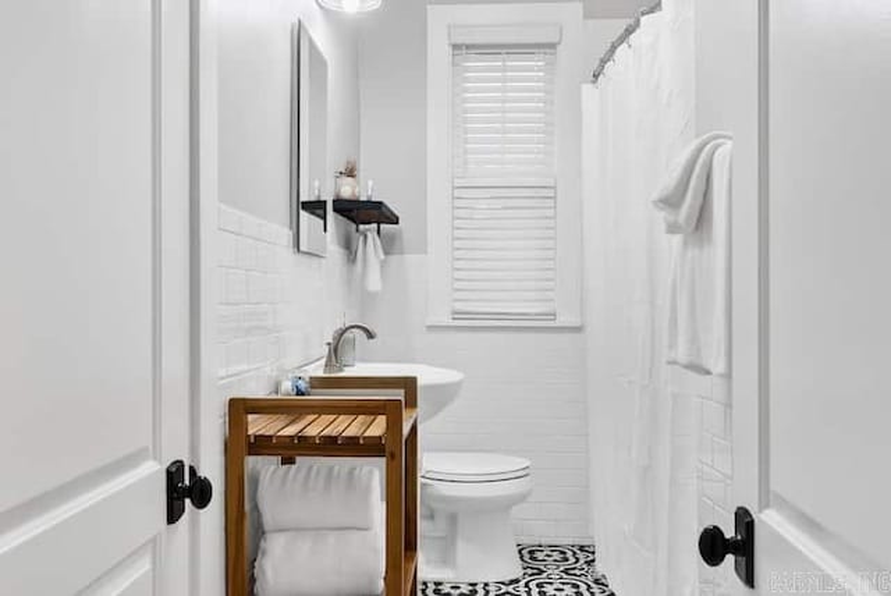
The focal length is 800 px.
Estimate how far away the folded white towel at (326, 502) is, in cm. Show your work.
Edges: (256, 499), (380, 495)
True size ≈ 28.5 cm
Size in the image = sqrt((380 - 256)^2 + (499 - 495)^2) = 124 px
Distance = focal length * true size / size in the image = 800 * 28.5 / 124 = 183.9 cm
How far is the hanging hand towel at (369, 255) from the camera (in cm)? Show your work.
Edges: (372, 226), (367, 291)
True size ≈ 28.8 cm
Size in the image = sqrt((372 - 367)^2 + (291 - 226)^2) = 65 px
Distance = focal length * true size / size in the image = 800 * 28.8 / 65 = 354.5 cm
